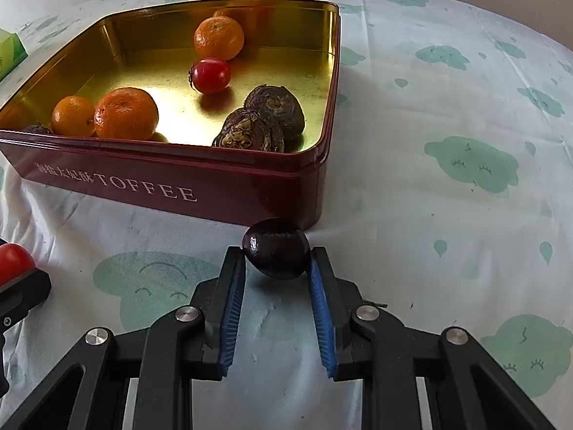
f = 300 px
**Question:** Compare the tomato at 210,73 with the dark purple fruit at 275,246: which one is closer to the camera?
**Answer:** The dark purple fruit.

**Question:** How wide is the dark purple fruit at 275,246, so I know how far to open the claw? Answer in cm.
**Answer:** 2.4 cm.

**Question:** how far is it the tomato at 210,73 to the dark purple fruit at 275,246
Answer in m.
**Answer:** 0.139 m.

